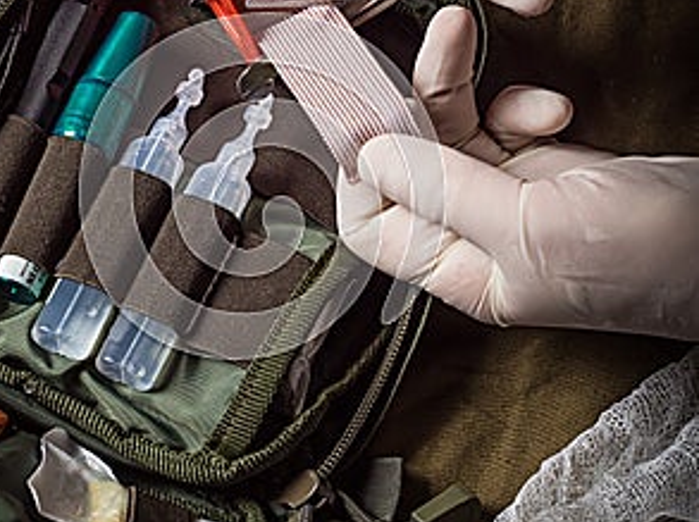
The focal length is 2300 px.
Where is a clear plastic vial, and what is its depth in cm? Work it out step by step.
Position in the image: (156, 337)
Edges: (120, 382), (268, 96)
Span in the image = sqrt((268 - 120)^2 + (382 - 96)^2) = 322 px
Real span: about 10.4 cm
Depth = focal length * real span / span in the image = 2300 * 10.4 / 322 = 74.3 cm
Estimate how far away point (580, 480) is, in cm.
72.0
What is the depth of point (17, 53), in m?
0.761
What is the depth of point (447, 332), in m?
0.769
